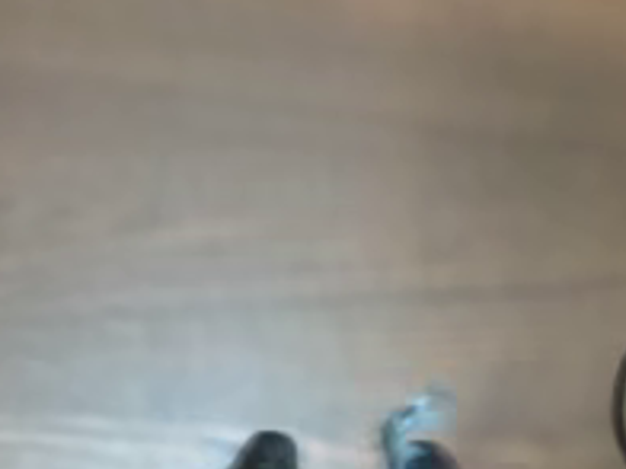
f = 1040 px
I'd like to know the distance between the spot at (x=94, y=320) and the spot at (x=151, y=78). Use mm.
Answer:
161 mm
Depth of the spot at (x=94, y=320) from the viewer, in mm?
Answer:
580 mm
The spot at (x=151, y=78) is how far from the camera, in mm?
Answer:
648 mm
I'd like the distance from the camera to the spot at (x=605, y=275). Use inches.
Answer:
27.3 in
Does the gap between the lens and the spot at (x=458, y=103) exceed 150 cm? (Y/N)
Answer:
N
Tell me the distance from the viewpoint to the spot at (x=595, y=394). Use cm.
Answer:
65.8 cm
